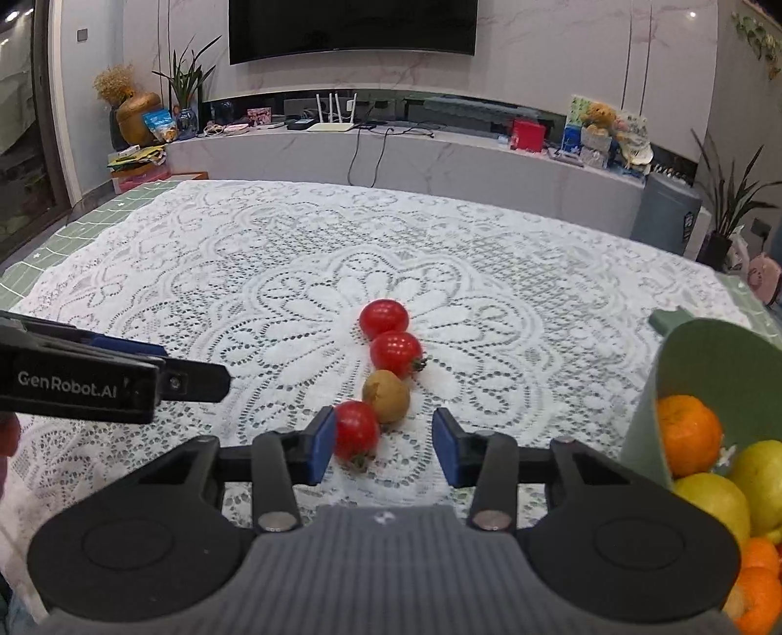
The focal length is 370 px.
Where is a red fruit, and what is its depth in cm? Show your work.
Pixel: (357, 424)
Opposite edges: (356, 457), (357, 401)
Size in pixels = sqrt((357 - 356)**2 + (457 - 401)**2) = 56 px
Actual size ~ 2.8 cm
Depth = focal length * actual size / size in pixels = 370 * 2.8 / 56 = 18.5 cm
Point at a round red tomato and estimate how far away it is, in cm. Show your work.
Pixel: (381, 316)
Opposite edges: (359, 324), (406, 310)
Size in pixels = sqrt((406 - 359)**2 + (324 - 310)**2) = 49 px
Actual size ~ 3.2 cm
Depth = focal length * actual size / size in pixels = 370 * 3.2 / 49 = 24.2 cm
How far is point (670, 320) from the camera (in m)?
0.14
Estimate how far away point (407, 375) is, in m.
0.21
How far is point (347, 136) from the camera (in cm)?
140.9
